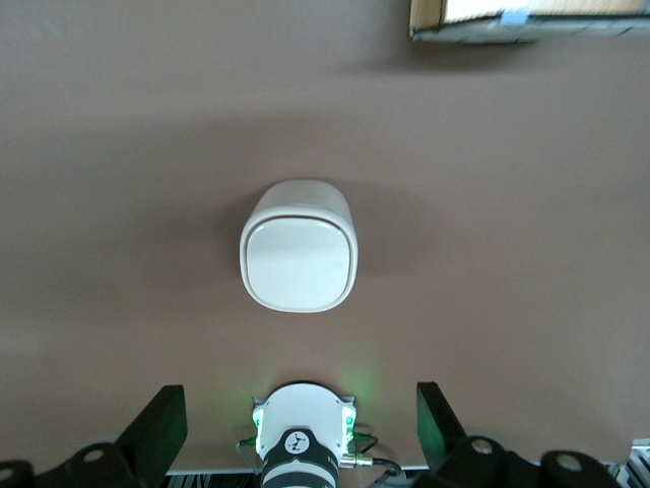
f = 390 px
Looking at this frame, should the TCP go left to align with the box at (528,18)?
No.
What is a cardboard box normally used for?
It is normally used for storing, packing or carrying things.
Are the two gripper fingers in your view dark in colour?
Yes, both of the gripper fingers are dark.
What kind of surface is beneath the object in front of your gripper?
A plain brownish surface
